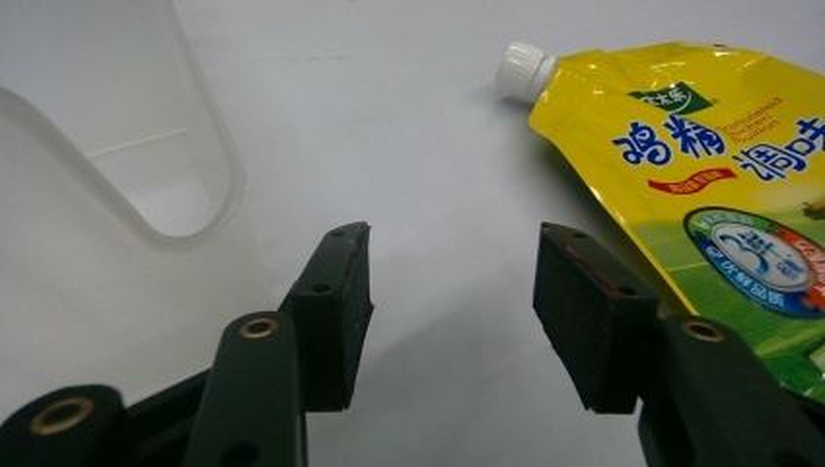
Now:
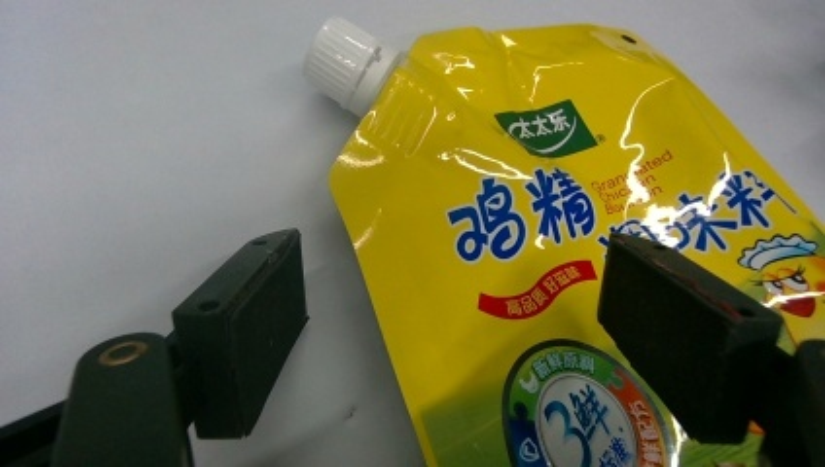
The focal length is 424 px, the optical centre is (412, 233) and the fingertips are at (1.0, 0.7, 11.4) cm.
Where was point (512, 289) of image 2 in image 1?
[671, 179]
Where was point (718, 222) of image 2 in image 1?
out of view
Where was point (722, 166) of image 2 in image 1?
out of view
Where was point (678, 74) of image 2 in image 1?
[770, 54]
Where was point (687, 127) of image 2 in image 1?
[790, 80]
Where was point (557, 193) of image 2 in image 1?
[689, 128]
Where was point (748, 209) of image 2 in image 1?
out of view
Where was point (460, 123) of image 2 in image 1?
[606, 94]
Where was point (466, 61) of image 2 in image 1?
[598, 66]
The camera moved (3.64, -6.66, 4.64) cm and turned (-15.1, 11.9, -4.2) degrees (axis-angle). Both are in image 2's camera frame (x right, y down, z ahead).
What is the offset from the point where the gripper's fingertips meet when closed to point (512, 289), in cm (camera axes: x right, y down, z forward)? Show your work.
Same point in image 1: (671, 179)
Lens distortion: small
With the camera's turn undone = (671, 179) rotated by (15.1, -11.9, 4.2) degrees = (581, 86)
Disparity in y = 86 − 289 = -203 px
Pixels from centre = 86 − 233 = -147 px
Depth = (focal length × move down − pixels from centre × move ahead) / disparity = (424 × (-6.66) − (-147) × 4.64) / (-203) = (-2823.84 − (-682.08)) / (-203) = -2141.76 / (-203) = 10.6 cm
Right of the camera = (x − centre x) × depth / focal length = (512 − 412) × 10.6 / 424 = 2.5 cm
Down from the camera = (y − centre y) × depth / focal length = (289 − 233) × 10.6 / 424 = 1.4 cm
Offset = (right, down, depth) − fingertips = (2.5, 1.4, 10.6) − (1.0, 0.7, 11.4) = (1.5, 0.7, -0.8) cm
Between the fingers? yes
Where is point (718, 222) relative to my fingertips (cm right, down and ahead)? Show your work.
Same point in image 1: out of view, so can't triangulate
Depth ≈ 12.3 cm
Right of the camera = (x − centre x) × depth / focal length = (718 − 412) × 12.3 / 424 = 8.9 cm
Down from the camera = (y − centre y) × depth / focal length = (222 − 233) × 12.3 / 424 = -0.3 cm
Offset = (right, down, depth) − fingertips = (8.9, -0.3, 12.3) − (1.0, 0.7, 11.4) = (7.9, -1.0, 0.9) cm
Between the fingers? no
